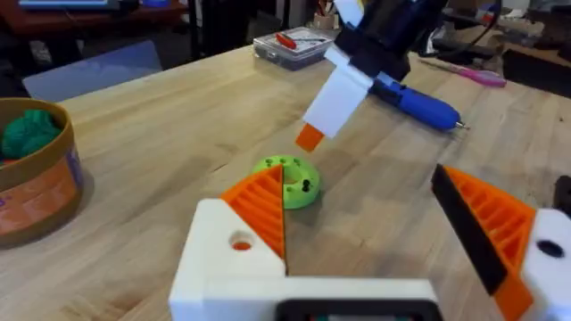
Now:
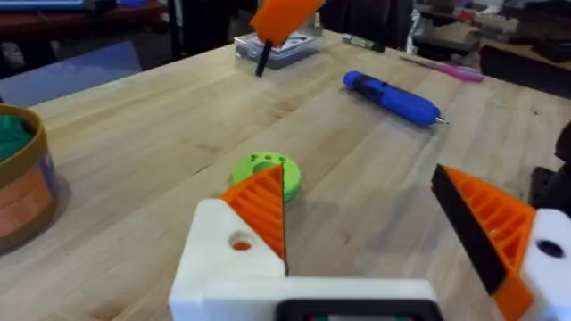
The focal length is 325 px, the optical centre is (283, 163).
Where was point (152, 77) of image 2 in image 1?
[172, 76]
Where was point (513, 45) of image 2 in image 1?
[538, 49]
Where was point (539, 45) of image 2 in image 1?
[566, 50]
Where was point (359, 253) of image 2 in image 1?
[375, 256]
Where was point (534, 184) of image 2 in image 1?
[558, 192]
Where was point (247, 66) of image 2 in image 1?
[266, 67]
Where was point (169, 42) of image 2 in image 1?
[188, 42]
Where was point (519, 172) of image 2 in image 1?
[543, 180]
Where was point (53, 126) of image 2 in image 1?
[78, 121]
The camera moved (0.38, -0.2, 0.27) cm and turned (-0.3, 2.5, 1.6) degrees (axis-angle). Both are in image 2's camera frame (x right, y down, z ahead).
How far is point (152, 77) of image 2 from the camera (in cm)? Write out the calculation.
Same point in image 1: (172, 76)
Lens distortion: small
Corrected for the turn = (172, 76) rotated by (0.3, -2.5, -1.6) degrees = (153, 76)
Parallax in x = 153 - 152 = 1 px, too small to triangulate
Depth ≈ 65.4 cm
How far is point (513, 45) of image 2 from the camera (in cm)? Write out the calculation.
Same point in image 1: (538, 49)
Lens distortion: small
Corrected for the turn = (538, 49) rotated by (0.3, -2.5, -1.6) degrees = (513, 44)
Parallax in y = 44 - 45 = -1 px, too small to triangulate
Depth ≈ 160.8 cm
